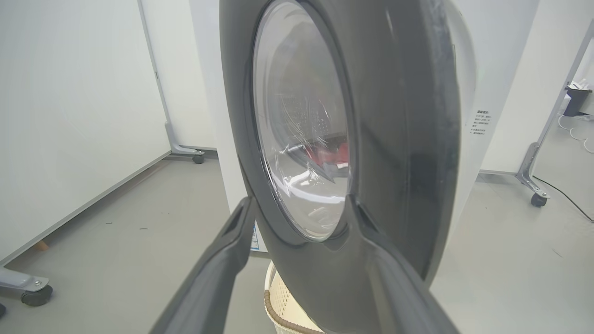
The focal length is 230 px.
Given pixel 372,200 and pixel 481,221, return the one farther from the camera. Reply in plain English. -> That would be pixel 481,221.
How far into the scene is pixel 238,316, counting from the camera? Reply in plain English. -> Approximately 536 millimetres.
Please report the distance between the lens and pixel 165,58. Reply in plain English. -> 1029 millimetres or so.
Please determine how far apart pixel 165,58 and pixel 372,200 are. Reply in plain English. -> Somewhere around 1246 millimetres.
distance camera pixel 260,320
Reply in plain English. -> About 527 millimetres from the camera.
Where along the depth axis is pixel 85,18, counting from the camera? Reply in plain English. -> 720 millimetres, roughly.
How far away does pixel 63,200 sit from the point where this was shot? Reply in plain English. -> I'd estimate 738 millimetres.
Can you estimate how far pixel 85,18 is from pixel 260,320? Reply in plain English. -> Around 1094 millimetres, point to point.
